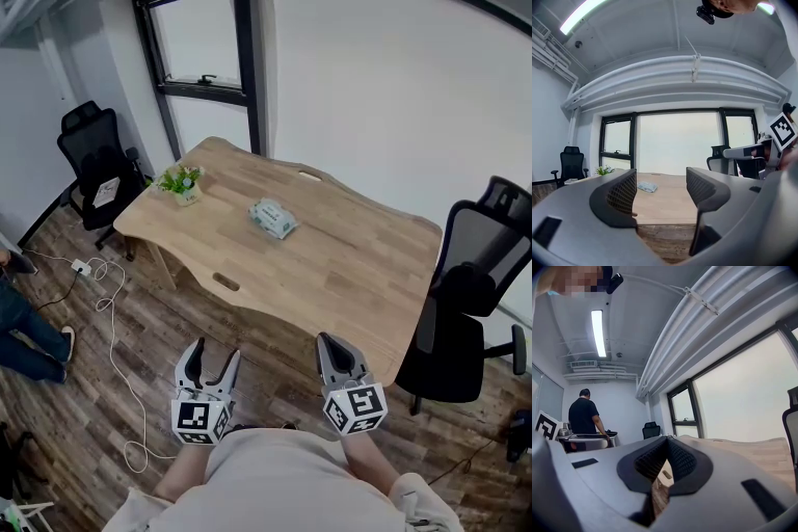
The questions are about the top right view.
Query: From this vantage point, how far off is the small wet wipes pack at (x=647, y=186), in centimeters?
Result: Around 60.3 centimeters.
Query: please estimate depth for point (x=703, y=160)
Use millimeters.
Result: Estimated at 1268 millimeters.
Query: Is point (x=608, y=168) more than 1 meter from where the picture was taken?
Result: no
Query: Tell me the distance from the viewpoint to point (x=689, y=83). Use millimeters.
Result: I'd say 1020 millimeters.
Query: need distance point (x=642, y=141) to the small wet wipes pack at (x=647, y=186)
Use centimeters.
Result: 96.6 centimeters
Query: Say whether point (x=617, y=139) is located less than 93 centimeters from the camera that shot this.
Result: no
